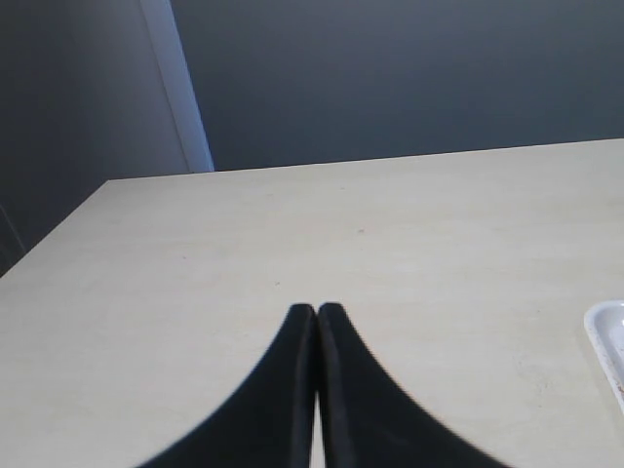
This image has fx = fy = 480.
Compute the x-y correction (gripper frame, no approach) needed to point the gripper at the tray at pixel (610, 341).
Move the gripper 218 mm to the right and 141 mm down.
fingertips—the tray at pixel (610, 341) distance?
I estimate 327 mm.
